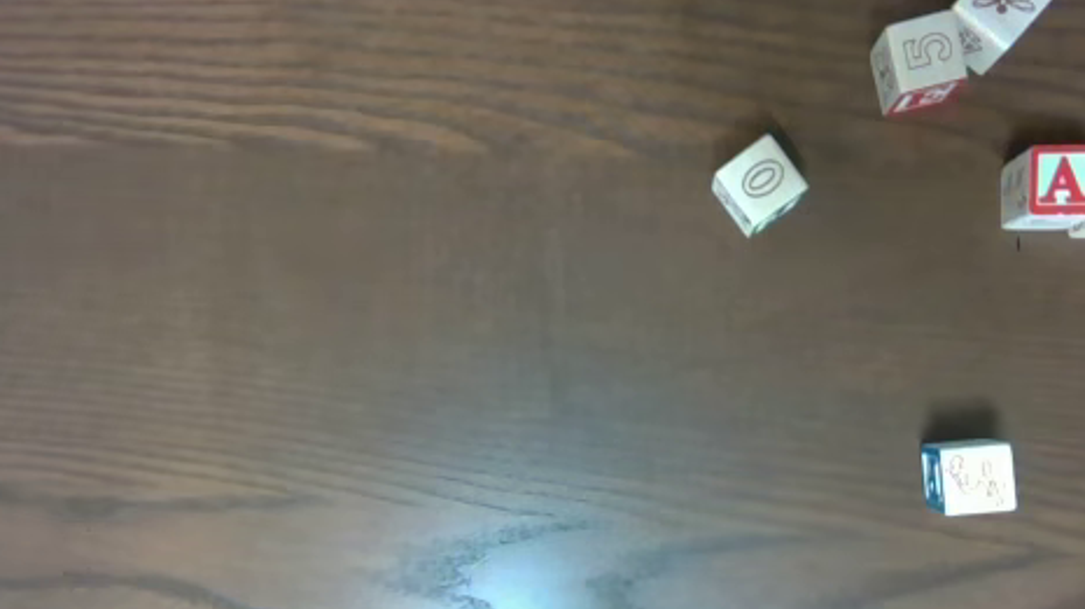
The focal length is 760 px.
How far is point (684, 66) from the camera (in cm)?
36.7
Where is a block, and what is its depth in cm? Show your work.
Pixel: (759, 187)
Opposite edges: (728, 209), (790, 162)
Span in pixels = sqrt((790 - 728)^2 + (209 - 162)^2) = 78 px
True span ≈ 3.3 cm
Depth = focal length * true span / span in pixels = 760 * 3.3 / 78 = 32.2 cm
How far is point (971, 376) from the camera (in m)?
0.358
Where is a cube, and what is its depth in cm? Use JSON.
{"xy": [920, 50], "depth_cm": 32.6}
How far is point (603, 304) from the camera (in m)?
0.376
